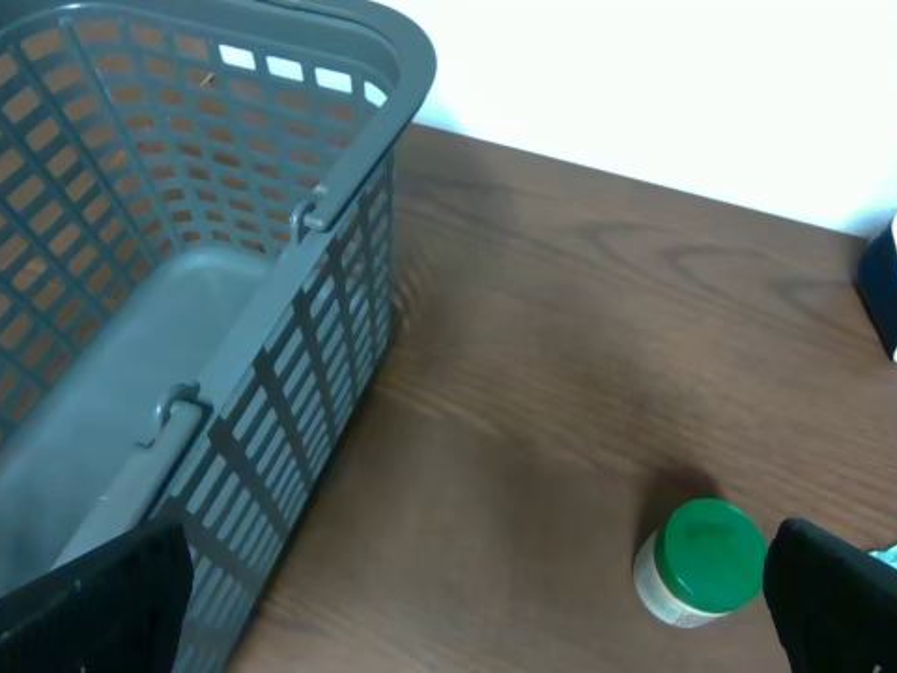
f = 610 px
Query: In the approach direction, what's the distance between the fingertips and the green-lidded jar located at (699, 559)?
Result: about 8.0 in
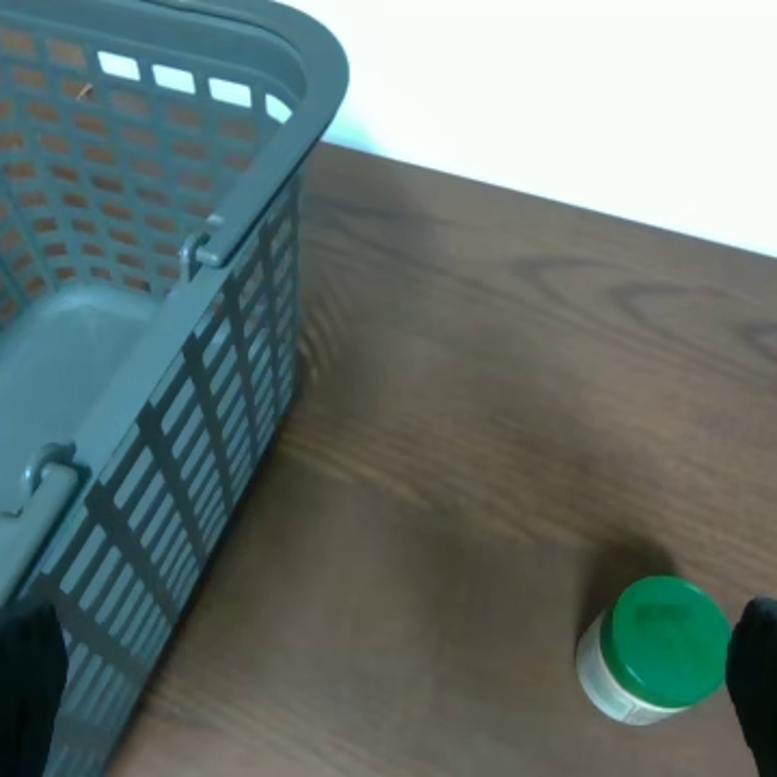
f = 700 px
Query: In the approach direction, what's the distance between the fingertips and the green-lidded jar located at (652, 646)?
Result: about 8.0 in
